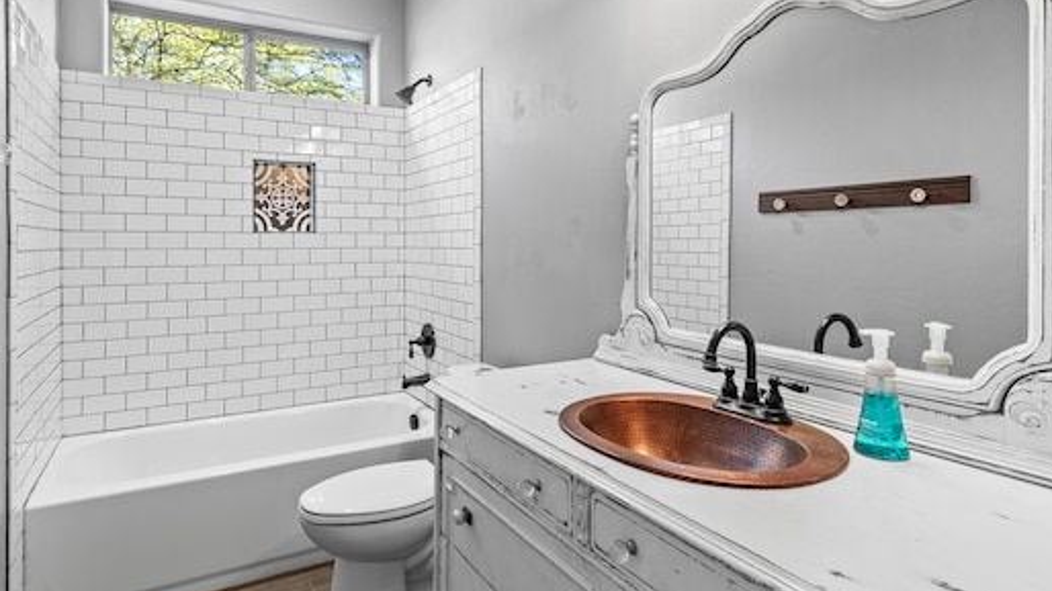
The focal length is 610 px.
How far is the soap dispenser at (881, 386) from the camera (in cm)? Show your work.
Opposite edges: (881, 329), (881, 461)
True size ≈ 22.7 cm
Size in pixels = 461 - 329 = 132 px
Depth = focal length · true size / size in pixels = 610 · 22.7 / 132 = 104.9 cm
